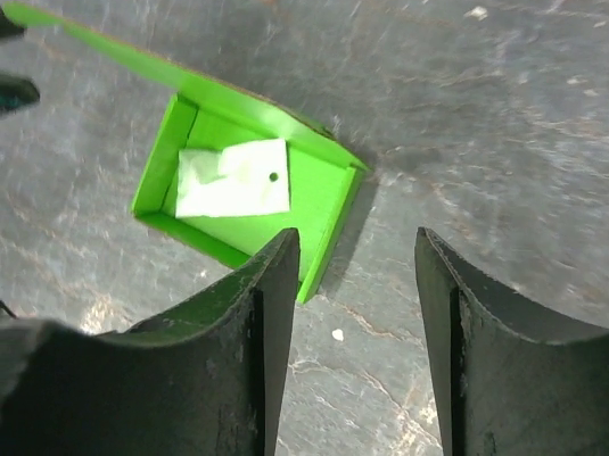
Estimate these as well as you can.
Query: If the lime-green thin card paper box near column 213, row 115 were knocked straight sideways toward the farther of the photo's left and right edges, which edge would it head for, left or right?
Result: right
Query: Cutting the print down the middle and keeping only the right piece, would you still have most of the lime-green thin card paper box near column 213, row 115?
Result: no
